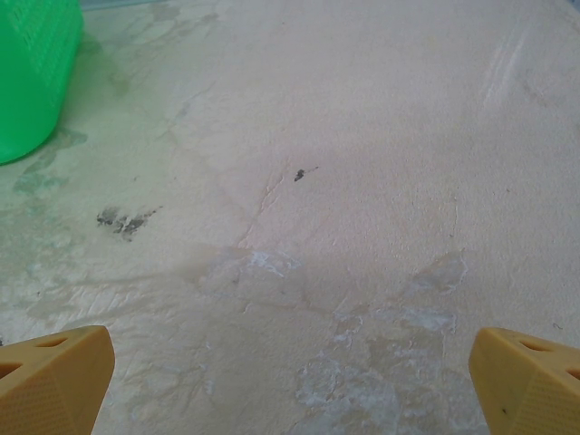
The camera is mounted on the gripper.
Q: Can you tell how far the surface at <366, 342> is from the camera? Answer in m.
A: 0.143
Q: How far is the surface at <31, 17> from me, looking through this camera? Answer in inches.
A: 8.4
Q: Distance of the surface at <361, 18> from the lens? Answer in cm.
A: 28.8
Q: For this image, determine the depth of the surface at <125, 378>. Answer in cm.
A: 14.4
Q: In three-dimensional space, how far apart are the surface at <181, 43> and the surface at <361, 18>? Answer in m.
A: 0.149
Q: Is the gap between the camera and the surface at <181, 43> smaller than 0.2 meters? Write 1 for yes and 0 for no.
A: 0
